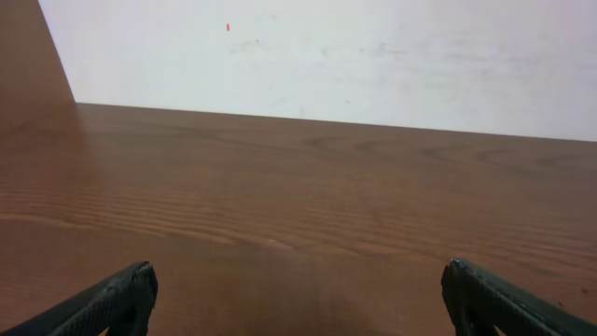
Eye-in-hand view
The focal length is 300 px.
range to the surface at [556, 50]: 48.7 cm
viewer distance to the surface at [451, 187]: 43.1 cm
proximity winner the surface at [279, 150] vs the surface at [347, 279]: The surface at [347, 279]
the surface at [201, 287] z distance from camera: 28.3 cm
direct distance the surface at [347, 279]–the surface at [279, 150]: 26.1 cm
